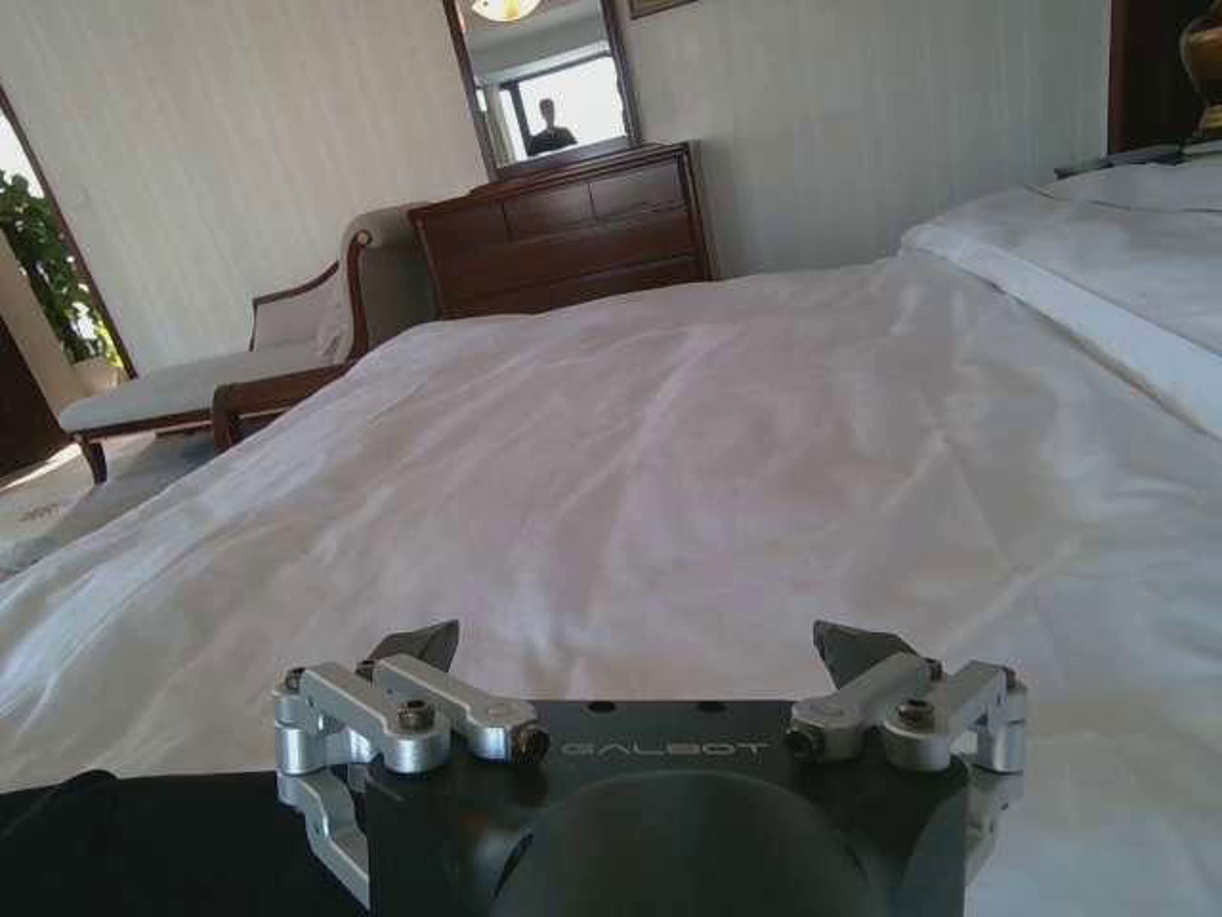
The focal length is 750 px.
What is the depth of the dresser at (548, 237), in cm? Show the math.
Physical span ≈ 113.3 cm
Edges: (427, 261), (699, 208)
Span in pixels = √((699 - 427)² + (261 - 208)²) = 277 px
Depth = focal length × physical span / span in pixels = 750 × 113.3 / 277 = 306.8 cm
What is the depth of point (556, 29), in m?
3.064
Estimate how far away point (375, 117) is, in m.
3.381
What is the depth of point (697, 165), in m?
3.203
